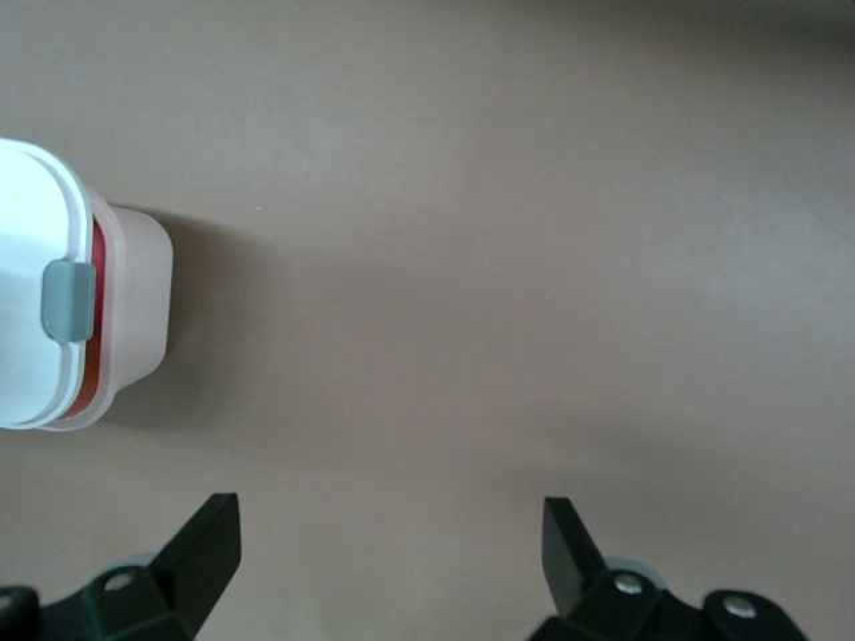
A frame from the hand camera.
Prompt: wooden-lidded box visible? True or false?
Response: false

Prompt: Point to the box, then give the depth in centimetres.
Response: (34, 267), 43.0 centimetres

